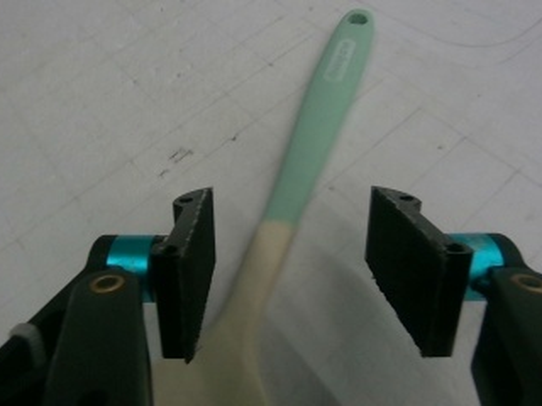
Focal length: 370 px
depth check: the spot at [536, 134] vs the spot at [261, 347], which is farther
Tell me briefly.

The spot at [536, 134], I'd say.

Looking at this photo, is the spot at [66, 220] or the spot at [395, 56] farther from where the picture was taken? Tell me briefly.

The spot at [395, 56], by depth.

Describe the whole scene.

A kitchen utensil with a green handle and a cream-coloured lower part lies on a pale surface marked with faint lines. Two black gripper jaws with shiny blue parts are open on either side of it.

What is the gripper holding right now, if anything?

Nothing; its jaws are open.

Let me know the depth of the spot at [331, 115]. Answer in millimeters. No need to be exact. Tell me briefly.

About 136 millimeters.

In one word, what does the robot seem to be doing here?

Grasping

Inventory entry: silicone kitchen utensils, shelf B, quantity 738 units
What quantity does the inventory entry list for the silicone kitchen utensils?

The entry lists 738 units.

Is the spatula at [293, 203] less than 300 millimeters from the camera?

yes

